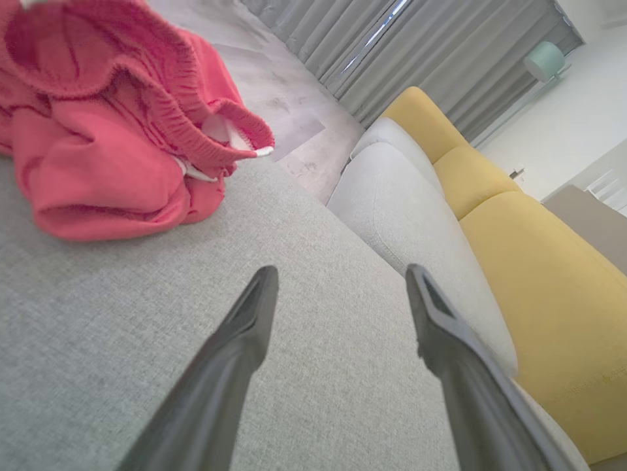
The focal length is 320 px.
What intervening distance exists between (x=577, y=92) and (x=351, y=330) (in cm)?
298.7

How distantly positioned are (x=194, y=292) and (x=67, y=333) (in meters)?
0.07

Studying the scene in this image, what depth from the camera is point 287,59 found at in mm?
2920

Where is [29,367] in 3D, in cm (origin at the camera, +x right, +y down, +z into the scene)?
(-11.7, 5.4, 13.3)

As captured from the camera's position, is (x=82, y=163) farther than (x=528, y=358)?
No

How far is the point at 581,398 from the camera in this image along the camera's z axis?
25.63 inches

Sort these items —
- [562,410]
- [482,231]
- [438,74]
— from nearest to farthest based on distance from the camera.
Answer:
[562,410], [482,231], [438,74]

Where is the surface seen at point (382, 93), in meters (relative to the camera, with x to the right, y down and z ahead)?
(0.721, -1.475, 3.332)

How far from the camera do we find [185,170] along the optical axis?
0.21 metres

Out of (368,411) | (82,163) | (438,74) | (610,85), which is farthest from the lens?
(438,74)

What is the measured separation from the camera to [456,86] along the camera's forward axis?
315.9cm

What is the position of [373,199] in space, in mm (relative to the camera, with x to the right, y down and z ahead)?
(153, -91, 800)

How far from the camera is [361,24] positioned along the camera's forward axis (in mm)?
3127

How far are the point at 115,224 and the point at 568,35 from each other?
4083 millimetres

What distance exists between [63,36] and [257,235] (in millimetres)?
170

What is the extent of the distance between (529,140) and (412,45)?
1539 millimetres

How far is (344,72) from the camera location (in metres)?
3.33

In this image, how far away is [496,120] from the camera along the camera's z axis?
10.511 ft

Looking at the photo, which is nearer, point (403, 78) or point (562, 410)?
point (562, 410)

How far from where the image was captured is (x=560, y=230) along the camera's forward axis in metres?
1.07

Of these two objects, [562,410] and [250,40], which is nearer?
[562,410]

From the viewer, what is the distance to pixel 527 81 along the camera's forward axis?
301.0cm

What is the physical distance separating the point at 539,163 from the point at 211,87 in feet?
7.66
